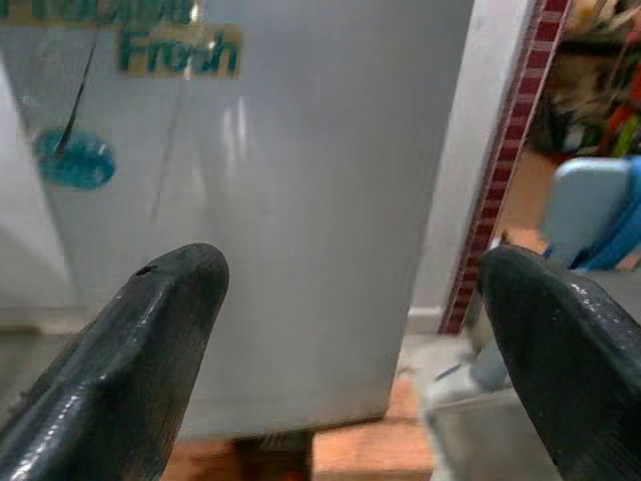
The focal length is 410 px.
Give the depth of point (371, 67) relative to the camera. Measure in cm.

~39.5 cm

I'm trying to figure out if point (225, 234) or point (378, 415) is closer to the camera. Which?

point (225, 234)

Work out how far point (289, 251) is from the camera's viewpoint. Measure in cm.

~48.9 cm

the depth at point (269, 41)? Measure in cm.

~36.2 cm

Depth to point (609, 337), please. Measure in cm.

~6.4 cm

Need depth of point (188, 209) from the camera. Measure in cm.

~43.6 cm

